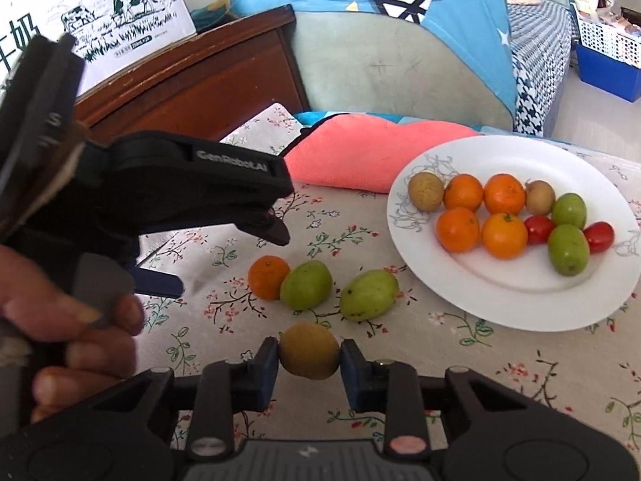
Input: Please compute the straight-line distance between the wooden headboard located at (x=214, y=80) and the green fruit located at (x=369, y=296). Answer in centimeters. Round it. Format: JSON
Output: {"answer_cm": 35}
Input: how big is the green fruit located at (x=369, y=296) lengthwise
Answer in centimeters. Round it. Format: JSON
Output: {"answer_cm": 4}
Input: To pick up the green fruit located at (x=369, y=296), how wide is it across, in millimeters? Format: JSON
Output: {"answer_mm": 26}
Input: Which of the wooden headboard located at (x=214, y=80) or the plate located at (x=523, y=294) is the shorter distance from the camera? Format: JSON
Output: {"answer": "plate"}
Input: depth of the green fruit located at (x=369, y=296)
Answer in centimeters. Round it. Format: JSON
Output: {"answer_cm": 19}
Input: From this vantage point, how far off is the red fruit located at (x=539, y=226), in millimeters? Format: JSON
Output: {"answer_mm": 186}
